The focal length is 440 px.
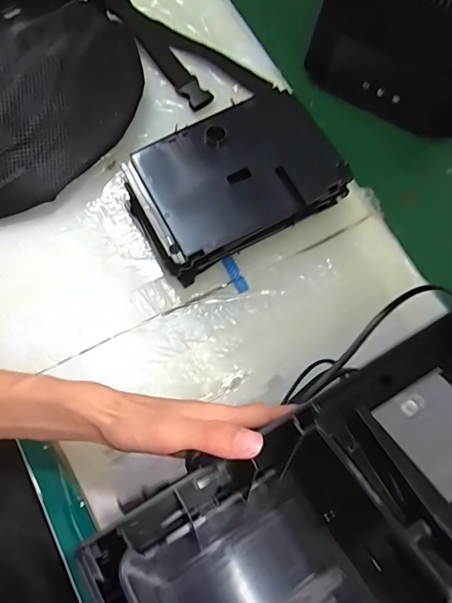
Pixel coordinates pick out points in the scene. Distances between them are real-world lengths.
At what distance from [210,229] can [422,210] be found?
0.28 m

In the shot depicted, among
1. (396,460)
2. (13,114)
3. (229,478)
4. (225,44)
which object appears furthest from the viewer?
(225,44)

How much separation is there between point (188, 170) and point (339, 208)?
0.17 meters

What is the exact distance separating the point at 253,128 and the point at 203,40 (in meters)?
0.20

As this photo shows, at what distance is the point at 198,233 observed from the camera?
40.5 centimetres

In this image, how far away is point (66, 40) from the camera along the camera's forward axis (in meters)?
0.46

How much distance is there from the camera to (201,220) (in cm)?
41.0

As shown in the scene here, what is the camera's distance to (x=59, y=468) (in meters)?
0.40

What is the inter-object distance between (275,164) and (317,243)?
3.90 inches

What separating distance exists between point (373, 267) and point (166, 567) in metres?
0.34

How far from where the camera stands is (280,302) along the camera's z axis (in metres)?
0.46

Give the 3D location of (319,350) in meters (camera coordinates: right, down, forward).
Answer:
(0.089, 0.050, 0.445)

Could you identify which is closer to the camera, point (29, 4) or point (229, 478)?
point (229, 478)

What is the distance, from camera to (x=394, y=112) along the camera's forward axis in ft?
1.76

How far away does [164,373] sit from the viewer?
0.43 m

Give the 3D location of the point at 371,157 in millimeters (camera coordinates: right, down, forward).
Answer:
(168, -168, 549)

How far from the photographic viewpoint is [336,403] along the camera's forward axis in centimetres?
33.4

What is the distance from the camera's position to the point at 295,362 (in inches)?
17.41

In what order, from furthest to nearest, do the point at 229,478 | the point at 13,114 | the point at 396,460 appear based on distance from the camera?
the point at 13,114 > the point at 229,478 > the point at 396,460

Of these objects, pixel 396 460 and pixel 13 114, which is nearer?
pixel 396 460

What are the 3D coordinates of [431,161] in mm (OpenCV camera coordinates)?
(231, -157, 538)

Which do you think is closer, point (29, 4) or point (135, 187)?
point (135, 187)

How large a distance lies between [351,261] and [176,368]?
0.702 ft
